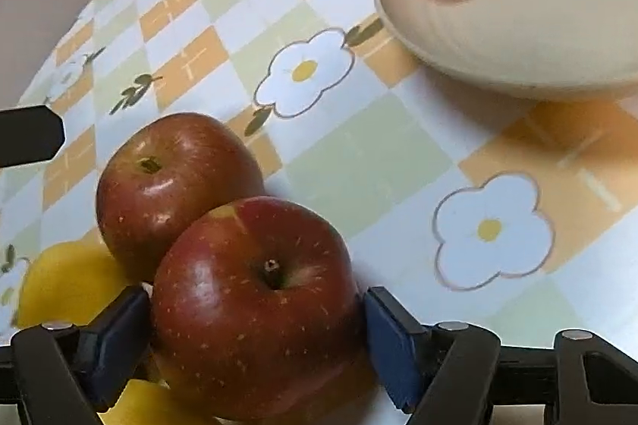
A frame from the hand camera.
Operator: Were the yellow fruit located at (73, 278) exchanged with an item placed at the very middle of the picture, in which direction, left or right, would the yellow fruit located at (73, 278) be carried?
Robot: Right.
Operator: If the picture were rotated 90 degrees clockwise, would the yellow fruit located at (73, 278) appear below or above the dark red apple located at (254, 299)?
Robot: Above.
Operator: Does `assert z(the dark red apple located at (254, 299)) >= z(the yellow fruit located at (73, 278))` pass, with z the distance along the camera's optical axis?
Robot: No.
